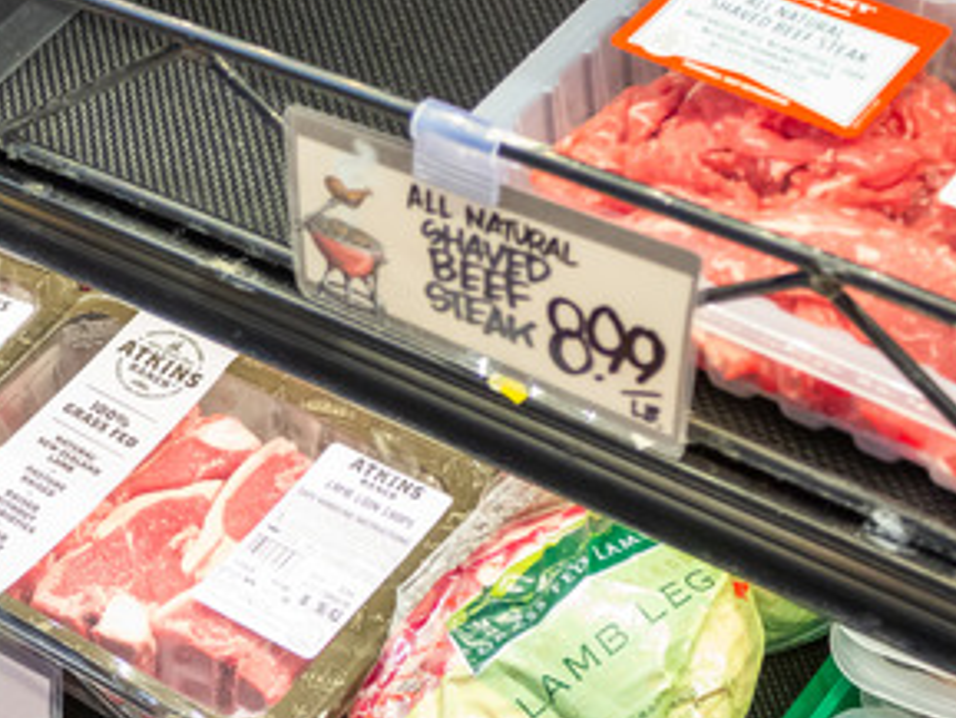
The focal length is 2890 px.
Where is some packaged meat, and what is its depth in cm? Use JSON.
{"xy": [944, 233], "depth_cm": 80.7}
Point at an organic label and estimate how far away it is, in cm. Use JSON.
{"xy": [64, 461], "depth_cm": 102.8}
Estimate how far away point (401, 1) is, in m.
0.958
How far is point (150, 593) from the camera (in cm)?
98.0
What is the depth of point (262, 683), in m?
0.948
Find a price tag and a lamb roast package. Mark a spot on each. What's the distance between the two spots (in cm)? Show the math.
Price tag: at (501, 282), depth ~ 76.6 cm
Lamb roast package: at (176, 524), depth ~ 100.1 cm
Offset in the image plane ~ 10.6 cm
Depth offset = 100.1 - 76.6 = 23.5 cm
Distance = sqrt(offset in the image plane**2 + depth offset**2) = sqrt(10.6**2 + 23.5**2) = 25.8 cm
